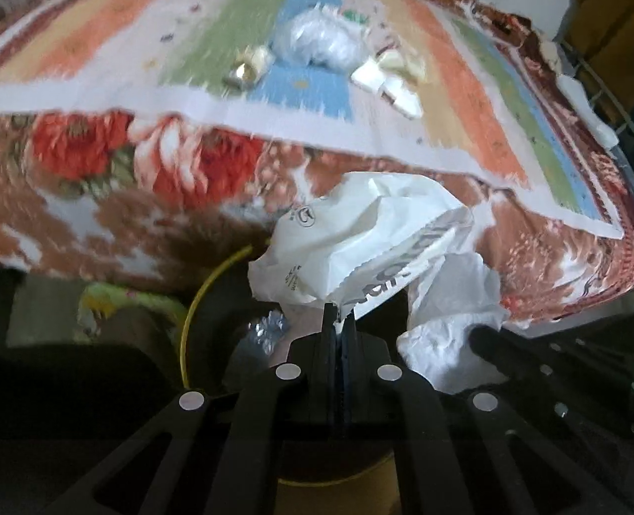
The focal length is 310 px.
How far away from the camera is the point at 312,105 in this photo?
0.301 meters

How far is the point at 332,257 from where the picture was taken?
0.117 m

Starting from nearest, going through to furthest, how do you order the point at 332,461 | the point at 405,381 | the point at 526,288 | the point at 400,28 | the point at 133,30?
1. the point at 405,381
2. the point at 332,461
3. the point at 133,30
4. the point at 526,288
5. the point at 400,28

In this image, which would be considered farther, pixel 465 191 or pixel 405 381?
pixel 465 191

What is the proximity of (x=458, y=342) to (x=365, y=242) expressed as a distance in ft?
0.309

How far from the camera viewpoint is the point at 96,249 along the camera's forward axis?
37.2 cm

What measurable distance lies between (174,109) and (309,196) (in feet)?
0.516

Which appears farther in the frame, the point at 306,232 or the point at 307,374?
the point at 306,232

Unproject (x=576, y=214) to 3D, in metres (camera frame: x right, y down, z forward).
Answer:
(0.492, -0.073, 0.424)

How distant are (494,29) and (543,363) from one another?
1.306 metres

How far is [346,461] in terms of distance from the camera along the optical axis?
0.798 feet

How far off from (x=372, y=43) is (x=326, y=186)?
337 millimetres

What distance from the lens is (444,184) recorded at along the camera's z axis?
0.314 m

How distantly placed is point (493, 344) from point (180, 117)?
0.302 m

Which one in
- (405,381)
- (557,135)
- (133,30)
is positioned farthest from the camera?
(557,135)

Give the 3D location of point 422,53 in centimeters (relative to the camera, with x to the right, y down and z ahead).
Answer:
(20.0, -39.4, 47.2)

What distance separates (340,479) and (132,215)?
339mm

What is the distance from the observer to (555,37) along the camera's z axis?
33.59 inches

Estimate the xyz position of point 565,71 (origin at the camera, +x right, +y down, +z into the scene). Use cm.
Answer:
(107.9, -80.1, 81.4)

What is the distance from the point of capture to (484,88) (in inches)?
19.97

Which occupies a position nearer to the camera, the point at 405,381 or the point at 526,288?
the point at 405,381

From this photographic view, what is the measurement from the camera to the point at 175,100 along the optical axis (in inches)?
9.73

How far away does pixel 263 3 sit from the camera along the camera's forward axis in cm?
39.6
